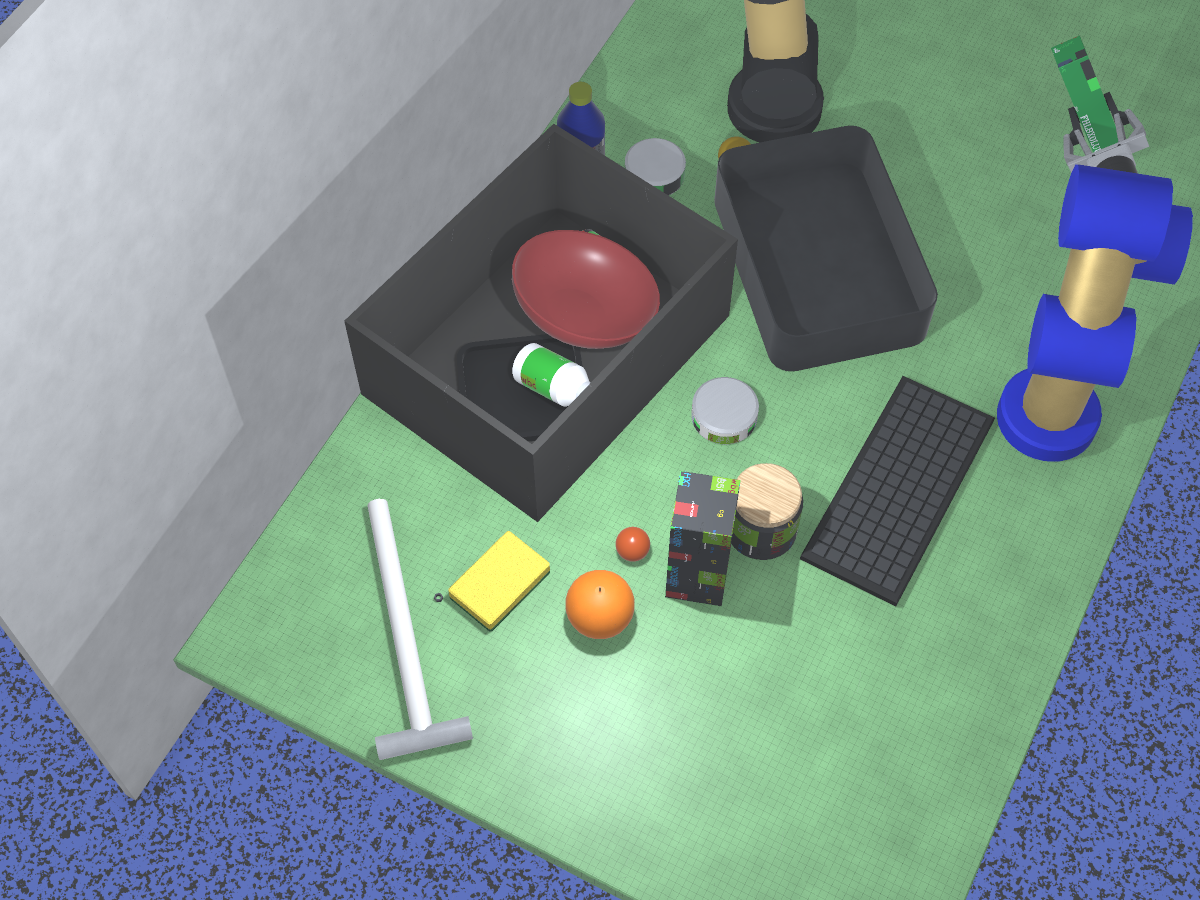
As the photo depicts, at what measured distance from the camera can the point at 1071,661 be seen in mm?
3051

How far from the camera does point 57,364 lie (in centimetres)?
213.9

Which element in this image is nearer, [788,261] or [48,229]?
[48,229]

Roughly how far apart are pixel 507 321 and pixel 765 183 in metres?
0.426

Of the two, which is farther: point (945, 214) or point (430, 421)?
point (945, 214)

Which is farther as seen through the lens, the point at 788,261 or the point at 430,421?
the point at 788,261

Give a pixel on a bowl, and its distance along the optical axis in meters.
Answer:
(584, 288), 2.206 meters

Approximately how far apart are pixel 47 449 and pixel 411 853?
103.9cm

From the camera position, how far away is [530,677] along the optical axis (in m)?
2.026

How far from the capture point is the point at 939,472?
2146 millimetres

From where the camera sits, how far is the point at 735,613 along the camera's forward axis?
2.068 m

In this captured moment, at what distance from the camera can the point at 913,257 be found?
7.432 ft

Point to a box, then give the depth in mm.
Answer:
(1085, 93), 2256 mm

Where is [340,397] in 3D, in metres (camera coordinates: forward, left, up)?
(3.010, 0.458, 0.093)

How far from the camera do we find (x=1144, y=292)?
7.561 ft

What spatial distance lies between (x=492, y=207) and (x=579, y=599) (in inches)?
21.31

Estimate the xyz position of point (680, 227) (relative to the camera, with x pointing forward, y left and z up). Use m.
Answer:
(2.188, -0.103, 0.285)

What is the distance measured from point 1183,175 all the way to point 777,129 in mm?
576

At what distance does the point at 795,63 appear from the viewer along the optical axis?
7.604ft
